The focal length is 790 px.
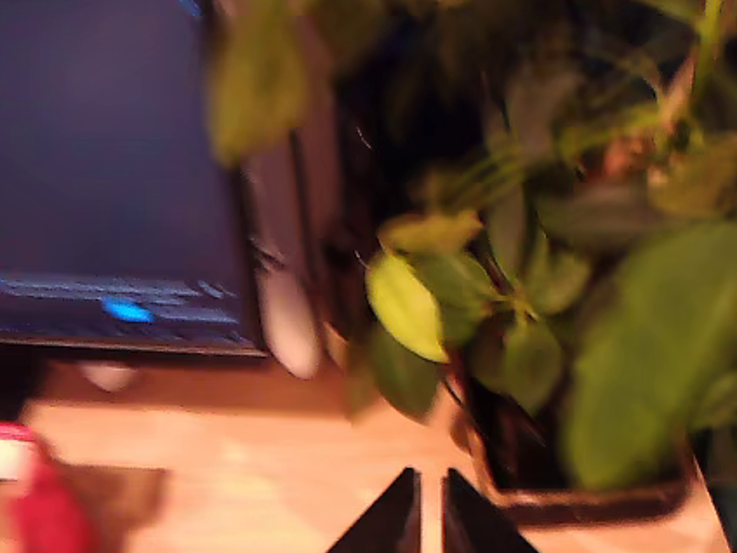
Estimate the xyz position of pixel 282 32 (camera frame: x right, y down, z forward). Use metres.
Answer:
(-0.034, -0.097, 0.324)

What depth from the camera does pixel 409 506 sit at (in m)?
0.11

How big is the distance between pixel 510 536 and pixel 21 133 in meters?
0.31

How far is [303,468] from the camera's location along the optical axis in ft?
1.65

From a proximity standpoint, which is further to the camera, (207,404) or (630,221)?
(207,404)

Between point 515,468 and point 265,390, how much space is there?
18.9 centimetres

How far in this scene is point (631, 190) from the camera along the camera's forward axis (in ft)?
0.98

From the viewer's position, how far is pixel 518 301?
1.125 feet

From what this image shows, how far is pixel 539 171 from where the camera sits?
0.33 m

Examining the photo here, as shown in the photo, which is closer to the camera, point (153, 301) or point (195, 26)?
point (195, 26)

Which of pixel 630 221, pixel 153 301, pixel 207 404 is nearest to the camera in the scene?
pixel 630 221

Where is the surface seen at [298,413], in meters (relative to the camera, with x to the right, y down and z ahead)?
(-0.048, 0.093, 0.537)

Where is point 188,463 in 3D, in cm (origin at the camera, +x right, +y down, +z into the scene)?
(-11.5, 12.1, 51.1)

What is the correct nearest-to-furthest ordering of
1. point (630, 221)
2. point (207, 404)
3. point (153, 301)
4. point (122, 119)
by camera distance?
point (630, 221)
point (122, 119)
point (153, 301)
point (207, 404)

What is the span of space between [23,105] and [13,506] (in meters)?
0.18

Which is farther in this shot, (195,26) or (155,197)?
(155,197)

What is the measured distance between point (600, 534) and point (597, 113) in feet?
0.87

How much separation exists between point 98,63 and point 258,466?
276mm

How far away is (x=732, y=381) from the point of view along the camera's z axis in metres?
0.36

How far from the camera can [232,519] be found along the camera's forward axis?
47.9 cm

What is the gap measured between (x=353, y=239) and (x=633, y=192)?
215 mm

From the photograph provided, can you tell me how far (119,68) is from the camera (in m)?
0.33

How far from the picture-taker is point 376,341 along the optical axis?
0.41 metres
